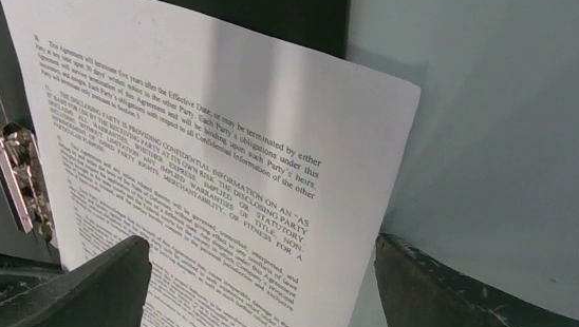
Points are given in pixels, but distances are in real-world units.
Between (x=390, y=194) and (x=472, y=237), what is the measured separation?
26mm

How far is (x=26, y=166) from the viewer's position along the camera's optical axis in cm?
27.9

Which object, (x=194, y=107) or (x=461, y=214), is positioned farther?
(x=194, y=107)

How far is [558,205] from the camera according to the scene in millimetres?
115

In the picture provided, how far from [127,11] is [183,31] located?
30 mm

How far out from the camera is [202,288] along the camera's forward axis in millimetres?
226

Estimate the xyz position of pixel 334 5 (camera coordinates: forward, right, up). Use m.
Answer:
(0.127, 0.012, 0.043)

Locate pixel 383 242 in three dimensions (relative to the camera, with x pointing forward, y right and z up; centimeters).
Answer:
(14.3, 2.9, -2.5)

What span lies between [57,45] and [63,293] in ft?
0.521

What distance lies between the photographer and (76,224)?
280 mm

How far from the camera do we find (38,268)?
0.306 m

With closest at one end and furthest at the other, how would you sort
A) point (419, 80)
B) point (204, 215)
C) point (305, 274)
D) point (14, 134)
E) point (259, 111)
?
point (419, 80), point (259, 111), point (305, 274), point (204, 215), point (14, 134)

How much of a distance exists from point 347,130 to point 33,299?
0.095 metres

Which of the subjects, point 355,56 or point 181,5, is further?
point 181,5

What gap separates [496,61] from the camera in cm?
11.0

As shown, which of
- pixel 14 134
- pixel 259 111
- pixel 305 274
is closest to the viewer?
pixel 259 111

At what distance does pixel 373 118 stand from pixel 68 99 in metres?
0.164

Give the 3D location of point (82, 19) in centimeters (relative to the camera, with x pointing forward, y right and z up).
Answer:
(19.2, -8.8, 6.1)

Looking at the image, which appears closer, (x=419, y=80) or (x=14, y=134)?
(x=419, y=80)

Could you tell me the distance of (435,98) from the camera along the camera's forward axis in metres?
0.122

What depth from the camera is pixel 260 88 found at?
15.2 centimetres

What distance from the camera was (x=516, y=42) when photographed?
0.349 feet

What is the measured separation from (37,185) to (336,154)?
226 millimetres
